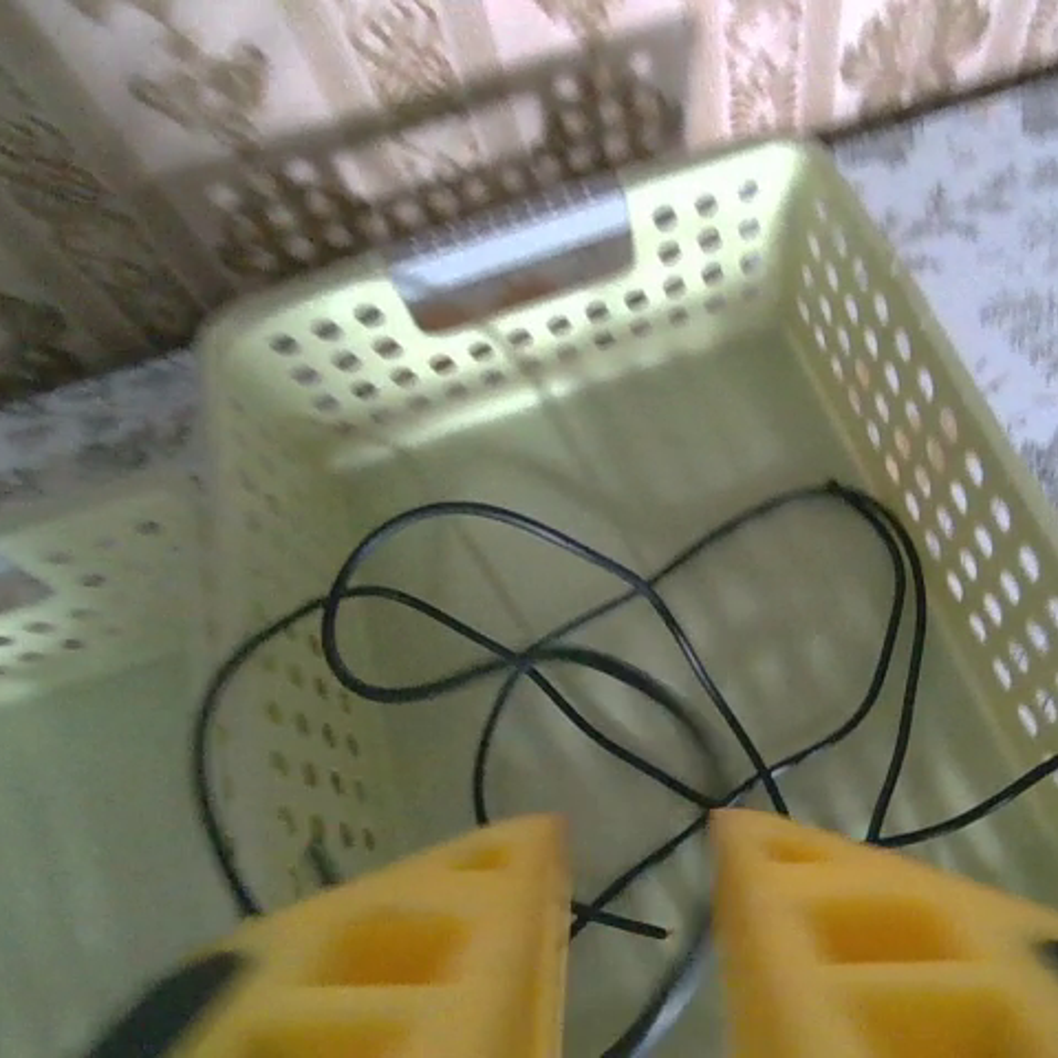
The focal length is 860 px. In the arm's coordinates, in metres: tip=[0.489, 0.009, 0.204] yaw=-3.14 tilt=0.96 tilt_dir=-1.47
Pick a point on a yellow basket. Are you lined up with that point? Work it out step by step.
Yellow basket: pixel (765, 353)
Spot straight below the gripper: (722, 951)
Offset right in the picture ≈ 0.031 m
Offset up in the picture ≈ 0.209 m
Picture right, in the arm's axes = (cos(yaw), sin(yaw)) = (cos(-3.14), sin(-3.14)) = (-1.000, -0.002)
Picture up, in the arm's axes = (-sin(yaw), cos(yaw)) = (0.002, -1.000)
Move = offset right * picture right + offset up * picture up = 0.031 * (-1.000, -0.002) + 0.209 * (0.002, -1.000) = (-0.031, -0.209) m
Target = tip + move = (0.489, 0.009) + (-0.031, -0.209) = (0.458, -0.200) m
Length of the move = sqrt((-0.031)^2 + (-0.209)^2) = 0.211 m
Lined up (within 0.02 m)? 0.211 >= 0.02, so no
